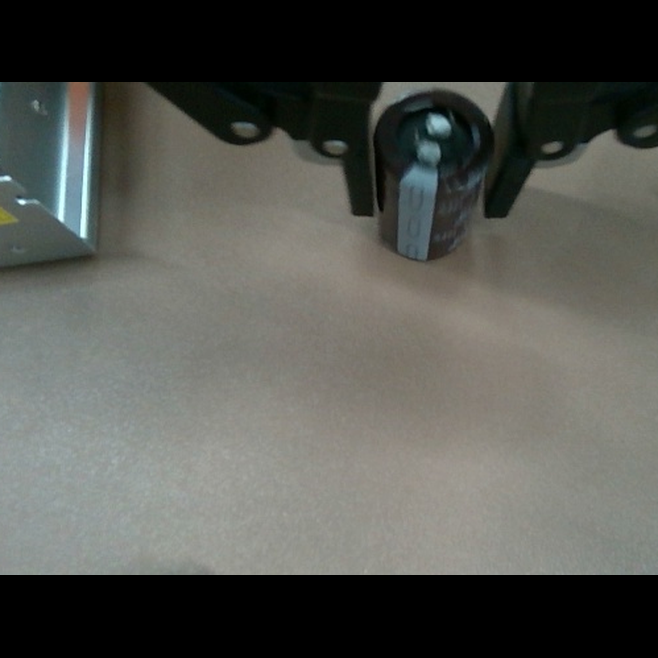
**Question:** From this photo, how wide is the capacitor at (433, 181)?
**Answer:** 1.1 inches.

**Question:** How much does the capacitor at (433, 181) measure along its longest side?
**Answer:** 1.8 inches.

